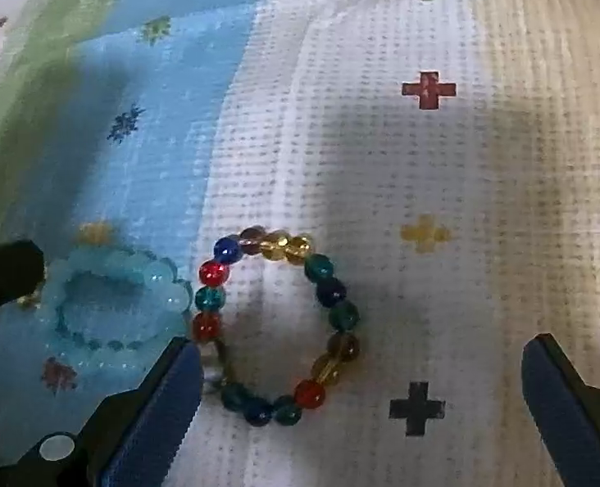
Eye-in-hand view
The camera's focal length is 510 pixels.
[request] The spot at column 212, row 404 — depth?
[reply] ~16.1 centimeters.
[request] What is the depth value of the spot at column 56, row 15?
[reply] ~29.8 centimeters.
[request] Is the spot at column 88, row 38 nearer to the camera than the spot at column 506, row 232, or the other way round?
[reply] The spot at column 506, row 232.
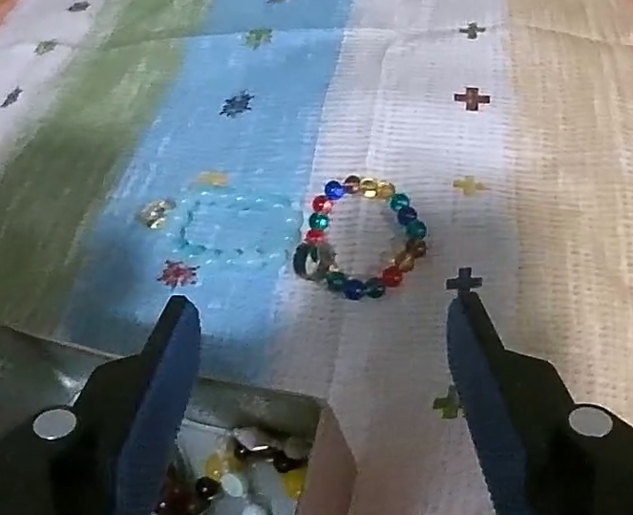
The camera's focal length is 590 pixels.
[request] The spot at column 172, row 477 — depth?
[reply] ~23.5 centimeters.
[request] What is the depth value of the spot at column 133, row 418?
[reply] ~7.7 centimeters.
[request] Is the spot at column 35, row 53 nearer to the camera than the spot at column 504, row 192, or the other way round?
[reply] The spot at column 504, row 192.
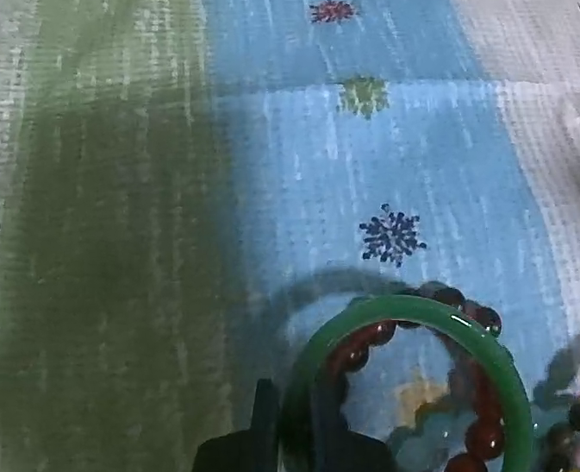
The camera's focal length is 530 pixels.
[request] The spot at column 542, row 77 — depth?
[reply] ~21.6 centimeters.
[request] What is the depth value of the spot at column 558, row 303?
[reply] ~17.3 centimeters.
[request] Is the spot at column 298, row 8 nearer to the camera than the spot at column 135, row 412, or the other way round?
[reply] The spot at column 135, row 412.
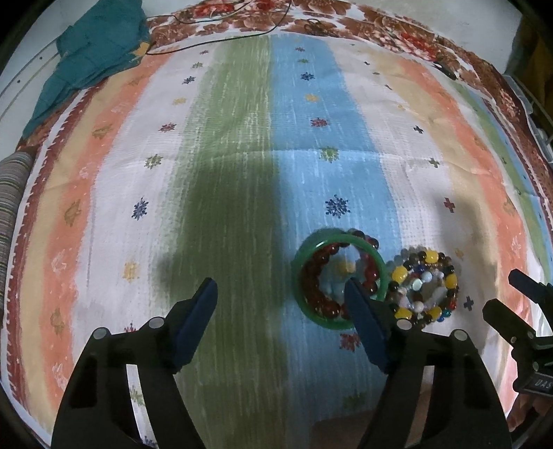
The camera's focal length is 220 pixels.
[request] The spot at column 110, row 129 — depth?
[reply] ~22.7 centimeters.
[request] What is the depth value of the spot at column 199, row 74?
[reply] ~27.4 centimeters.
[request] Is the spot at column 258, row 331 nearer to the camera than the spot at column 177, row 130, or the other way round?
[reply] The spot at column 258, row 331.
